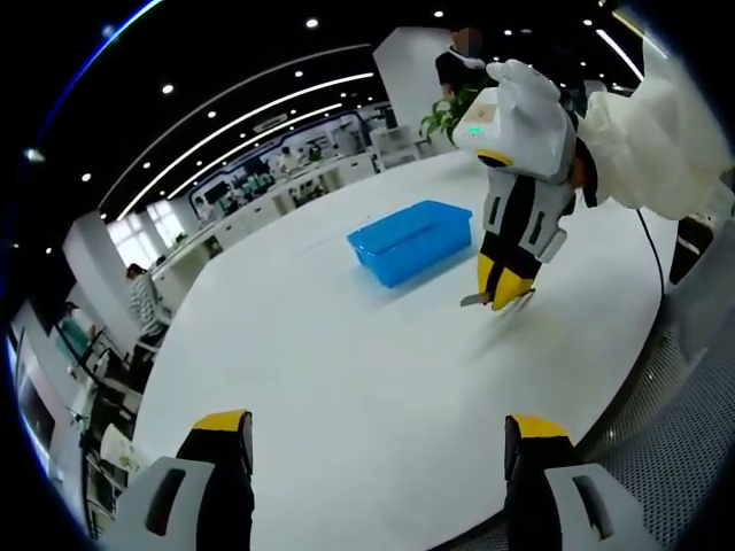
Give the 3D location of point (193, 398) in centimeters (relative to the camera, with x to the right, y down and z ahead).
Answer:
(-29.8, 16.3, 27.5)

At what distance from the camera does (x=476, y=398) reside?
18.0 cm

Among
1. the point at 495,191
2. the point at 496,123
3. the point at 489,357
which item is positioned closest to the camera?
the point at 496,123

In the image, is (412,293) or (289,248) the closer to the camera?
(412,293)

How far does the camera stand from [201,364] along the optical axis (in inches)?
13.25

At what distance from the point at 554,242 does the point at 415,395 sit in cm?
17.2

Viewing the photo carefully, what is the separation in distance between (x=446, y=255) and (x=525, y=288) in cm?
17.5

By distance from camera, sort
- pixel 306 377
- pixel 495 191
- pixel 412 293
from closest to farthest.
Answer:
pixel 495 191 < pixel 306 377 < pixel 412 293

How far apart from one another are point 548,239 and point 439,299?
159 mm

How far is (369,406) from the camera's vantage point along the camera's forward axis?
0.206m

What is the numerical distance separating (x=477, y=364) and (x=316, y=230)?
1.870ft

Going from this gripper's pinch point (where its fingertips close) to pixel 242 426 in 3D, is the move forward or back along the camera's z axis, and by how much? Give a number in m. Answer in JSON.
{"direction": "back", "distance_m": 0.037}

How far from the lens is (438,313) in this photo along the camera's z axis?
27.0 centimetres

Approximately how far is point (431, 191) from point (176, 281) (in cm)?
322.5

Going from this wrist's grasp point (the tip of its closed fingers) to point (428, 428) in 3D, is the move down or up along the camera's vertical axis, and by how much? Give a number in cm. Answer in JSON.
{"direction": "down", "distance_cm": 4.9}

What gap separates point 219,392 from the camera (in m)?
0.273

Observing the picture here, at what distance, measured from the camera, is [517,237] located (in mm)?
170

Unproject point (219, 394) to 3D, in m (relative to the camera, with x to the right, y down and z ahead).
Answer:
(-0.229, 0.139, 0.269)

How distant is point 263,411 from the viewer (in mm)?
231

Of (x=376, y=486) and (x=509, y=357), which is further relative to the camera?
(x=509, y=357)

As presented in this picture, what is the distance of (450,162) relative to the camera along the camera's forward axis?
0.874 metres

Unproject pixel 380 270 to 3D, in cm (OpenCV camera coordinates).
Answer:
(0.0, -3.4, 31.2)

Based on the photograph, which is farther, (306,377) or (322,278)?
(322,278)

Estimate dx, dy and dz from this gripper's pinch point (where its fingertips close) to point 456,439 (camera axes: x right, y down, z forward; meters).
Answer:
(0.056, 0.053, 0.044)

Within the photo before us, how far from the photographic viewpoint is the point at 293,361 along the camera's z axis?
0.922 feet

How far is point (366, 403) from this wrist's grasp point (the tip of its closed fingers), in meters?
0.104

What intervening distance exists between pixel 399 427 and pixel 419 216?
13.84 inches
